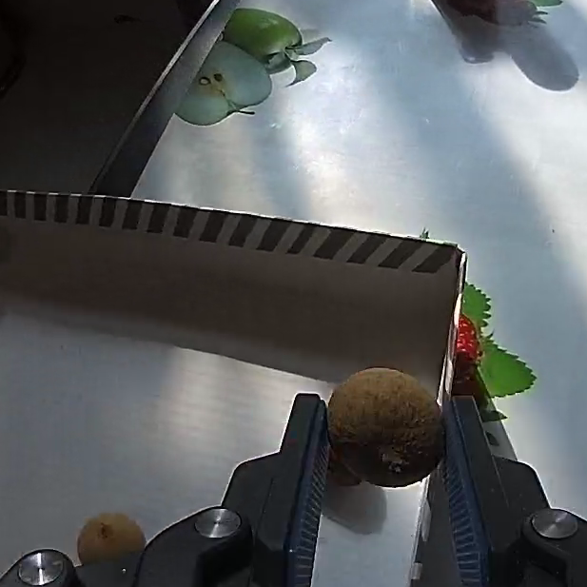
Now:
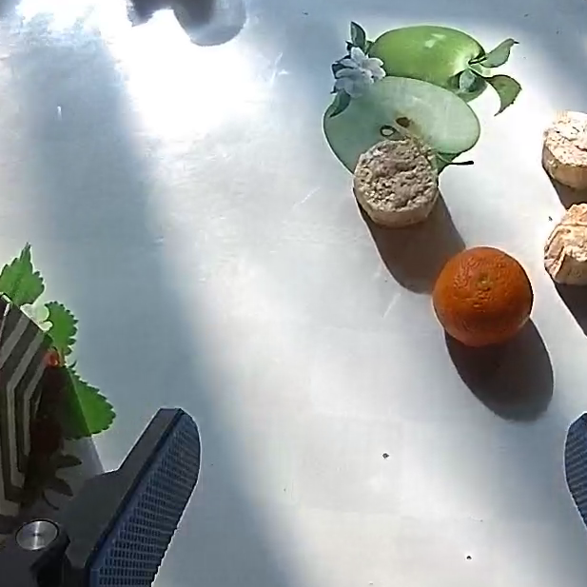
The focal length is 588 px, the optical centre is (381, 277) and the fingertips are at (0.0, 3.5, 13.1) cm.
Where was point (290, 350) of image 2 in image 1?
out of view
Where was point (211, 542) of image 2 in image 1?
out of view
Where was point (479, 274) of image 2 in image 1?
out of view
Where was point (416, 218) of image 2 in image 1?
out of view
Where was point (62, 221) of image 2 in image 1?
[456, 215]
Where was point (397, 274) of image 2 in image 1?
out of view
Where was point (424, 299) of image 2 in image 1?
out of view
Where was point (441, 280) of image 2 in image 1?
out of view
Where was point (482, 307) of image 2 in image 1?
out of view
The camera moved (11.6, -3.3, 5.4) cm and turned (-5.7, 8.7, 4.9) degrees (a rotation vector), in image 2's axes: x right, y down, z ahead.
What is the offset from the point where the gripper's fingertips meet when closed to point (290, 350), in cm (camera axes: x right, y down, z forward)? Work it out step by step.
Match in image 1: out of view, so can't triangulate
Depth by eye ≈ 18.9 cm
Right of the camera = (x - centre x) · depth / focal length = (290 - 381) · 18.9 / 588 = -2.9 cm
Down from the camera = (y - centre y) · depth / focal length = (350 - 277) · 18.9 / 588 = 2.3 cm
Offset = (right, down, depth) - fingertips = (-2.9, 2.3, 18.9) - (0.0, 3.5, 13.1) = (-2.9, -1.2, 5.8) cm
Between the fingers? no
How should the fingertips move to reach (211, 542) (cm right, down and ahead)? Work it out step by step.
Match in image 1: out of view, so can't triangulate
Depth by eye ≈ 16.2 cm
Right of the camera ≈ -5.2 cm
Down from the camera ≈ 8.2 cm
Offset = (right, down, depth) - fingertips = (-5.2, 8.2, 16.2) - (0.0, 3.5, 13.1) = (-5.2, 4.7, 3.1) cm
Between the fingers? no
